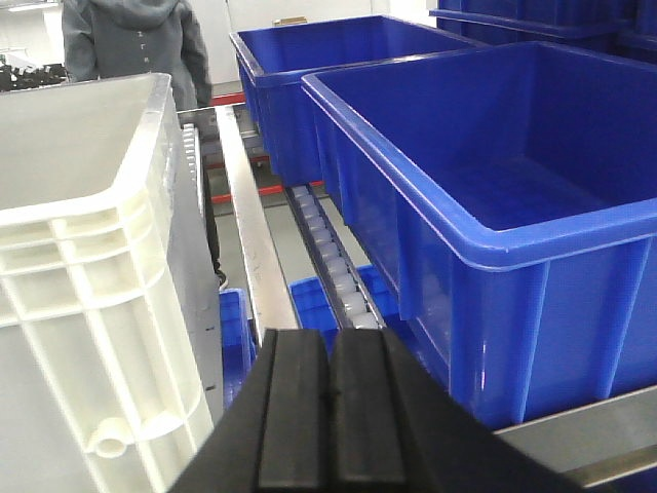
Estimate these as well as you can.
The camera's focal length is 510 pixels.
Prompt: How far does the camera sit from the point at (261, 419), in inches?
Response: Roughly 3.3in

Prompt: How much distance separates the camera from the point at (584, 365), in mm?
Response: Roughly 345mm

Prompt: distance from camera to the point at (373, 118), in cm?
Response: Roughly 69.6cm

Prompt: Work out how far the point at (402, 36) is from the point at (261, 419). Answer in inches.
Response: Roughly 39.5in

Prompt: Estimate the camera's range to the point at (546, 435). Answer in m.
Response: Roughly 0.365m

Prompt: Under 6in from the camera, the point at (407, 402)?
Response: Yes

